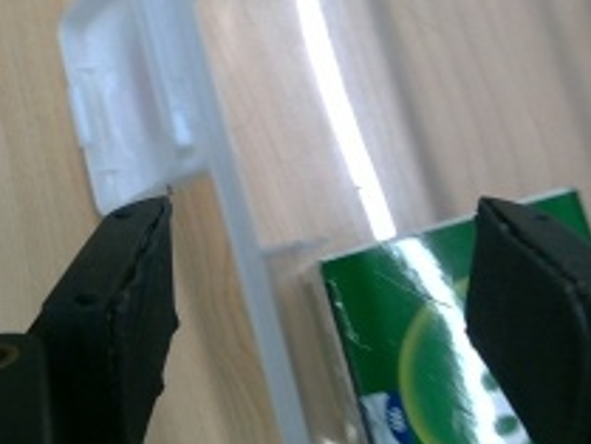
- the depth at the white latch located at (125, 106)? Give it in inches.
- approx. 7.4in
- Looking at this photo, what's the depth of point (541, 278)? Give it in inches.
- approx. 3.2in
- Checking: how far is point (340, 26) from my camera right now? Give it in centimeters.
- approx. 25.8cm
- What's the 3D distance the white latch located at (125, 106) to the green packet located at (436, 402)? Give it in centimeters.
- approx. 12.5cm
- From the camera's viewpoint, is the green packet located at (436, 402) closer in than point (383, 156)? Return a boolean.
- true
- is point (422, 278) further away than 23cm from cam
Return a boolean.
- false
